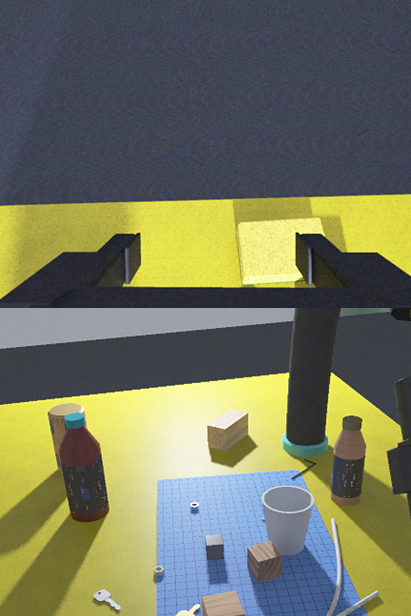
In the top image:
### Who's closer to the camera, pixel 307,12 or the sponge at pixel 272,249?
From the camera's viewpoint, the closer of pixel 307,12 and the sponge at pixel 272,249 is the sponge at pixel 272,249.

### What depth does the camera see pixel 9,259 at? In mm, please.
The distance between the lens and pixel 9,259 is 360 millimeters.

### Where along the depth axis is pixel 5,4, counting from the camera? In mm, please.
Relative to the camera, pixel 5,4 sits at a depth of 2203 millimeters.

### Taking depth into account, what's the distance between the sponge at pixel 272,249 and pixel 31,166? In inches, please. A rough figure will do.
A straight line from the sponge at pixel 272,249 to pixel 31,166 would be 57 inches long.

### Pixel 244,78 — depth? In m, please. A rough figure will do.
In camera coordinates, pixel 244,78 has a depth of 1.75 meters.

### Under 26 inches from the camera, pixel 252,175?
no

